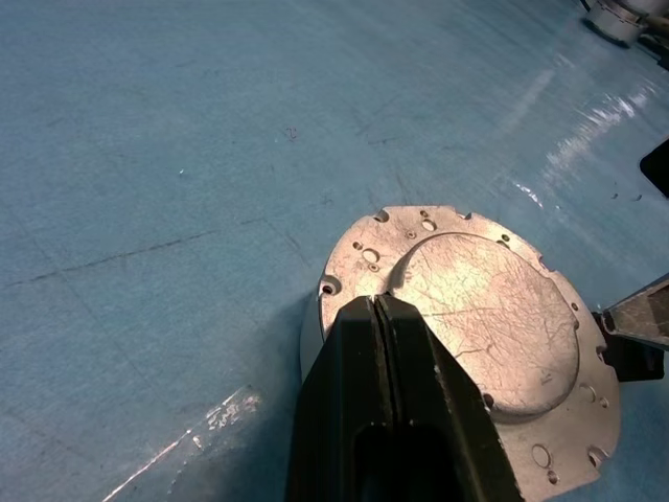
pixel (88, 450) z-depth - 10.3 centimeters.
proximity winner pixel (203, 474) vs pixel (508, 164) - Pixel (203, 474).
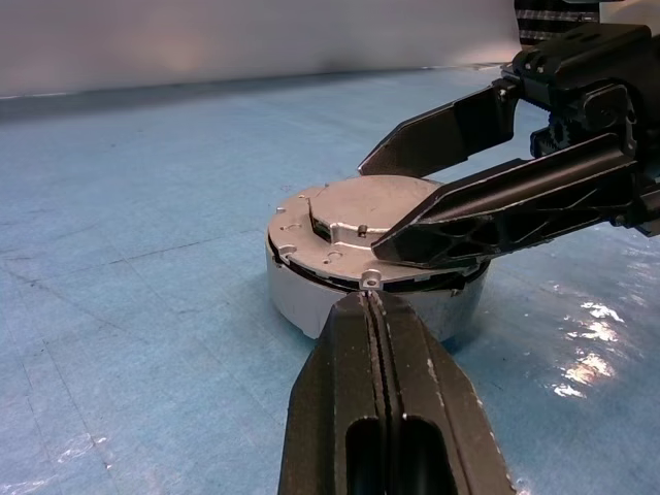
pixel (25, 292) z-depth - 18.1 centimeters.
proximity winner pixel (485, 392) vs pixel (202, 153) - Pixel (485, 392).
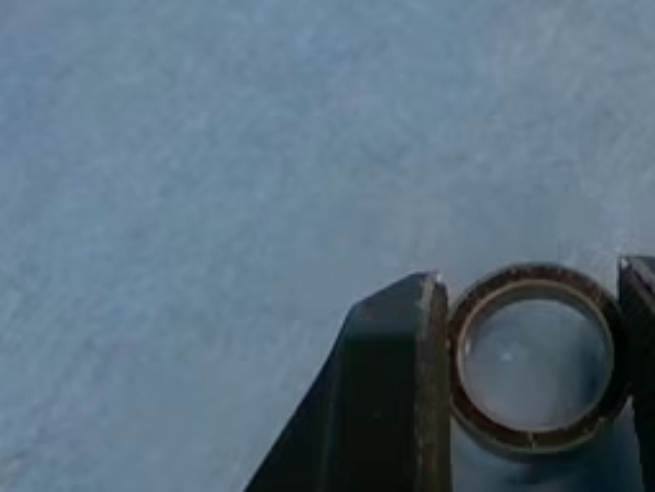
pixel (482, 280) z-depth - 12.1 centimeters.
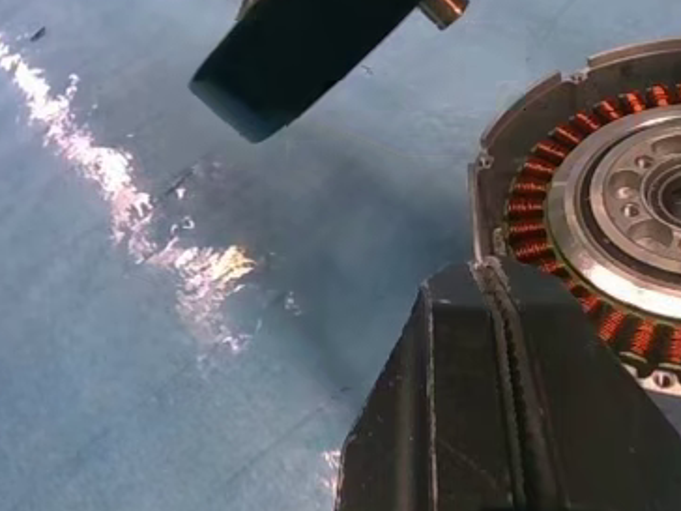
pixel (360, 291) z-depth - 19.4 centimeters.
